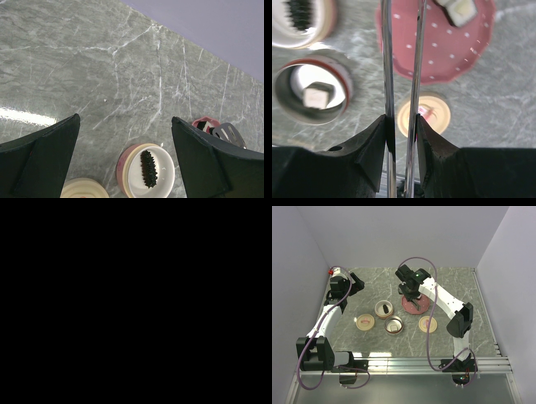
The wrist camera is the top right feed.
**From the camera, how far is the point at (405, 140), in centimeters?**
39.5 centimeters

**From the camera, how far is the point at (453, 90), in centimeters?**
34.6 centimeters

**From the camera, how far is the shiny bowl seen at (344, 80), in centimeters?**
26.6 centimeters

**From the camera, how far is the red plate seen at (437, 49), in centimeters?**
29.4 centimeters

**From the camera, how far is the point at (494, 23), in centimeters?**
29.3 centimeters

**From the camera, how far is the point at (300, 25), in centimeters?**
23.4 centimeters

